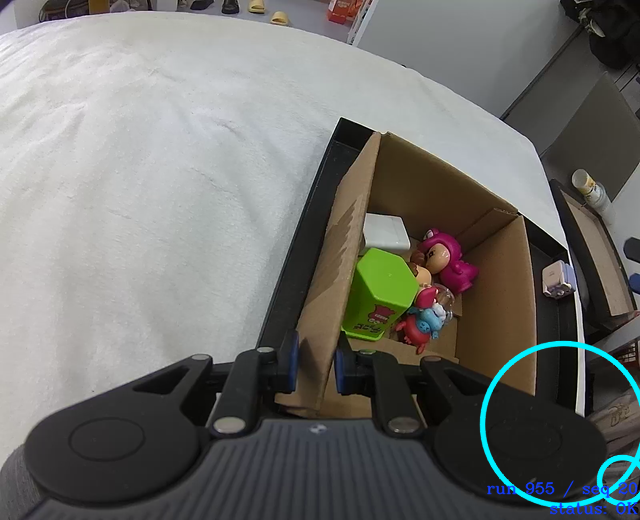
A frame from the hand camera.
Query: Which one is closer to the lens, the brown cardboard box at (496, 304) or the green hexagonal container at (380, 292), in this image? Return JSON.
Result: {"answer": "green hexagonal container"}
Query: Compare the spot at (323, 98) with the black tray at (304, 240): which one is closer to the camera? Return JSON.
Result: {"answer": "black tray at (304, 240)"}
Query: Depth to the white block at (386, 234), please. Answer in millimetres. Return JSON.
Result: {"answer_mm": 249}
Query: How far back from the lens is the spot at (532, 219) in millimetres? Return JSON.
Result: {"answer_mm": 408}
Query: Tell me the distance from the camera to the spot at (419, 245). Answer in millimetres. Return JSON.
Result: {"answer_mm": 263}
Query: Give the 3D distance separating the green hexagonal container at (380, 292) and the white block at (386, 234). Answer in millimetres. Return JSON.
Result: {"answer_mm": 79}
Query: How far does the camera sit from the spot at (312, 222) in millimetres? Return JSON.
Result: {"answer_mm": 266}
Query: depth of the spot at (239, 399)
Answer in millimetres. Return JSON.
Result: {"answer_mm": 69}
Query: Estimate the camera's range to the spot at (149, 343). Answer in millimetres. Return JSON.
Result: {"answer_mm": 187}
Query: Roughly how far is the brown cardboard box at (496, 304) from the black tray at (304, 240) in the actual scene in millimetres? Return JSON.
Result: {"answer_mm": 176}
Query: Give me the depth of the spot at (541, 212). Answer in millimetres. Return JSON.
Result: {"answer_mm": 430}
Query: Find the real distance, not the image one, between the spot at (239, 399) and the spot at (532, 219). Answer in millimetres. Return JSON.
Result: {"answer_mm": 529}
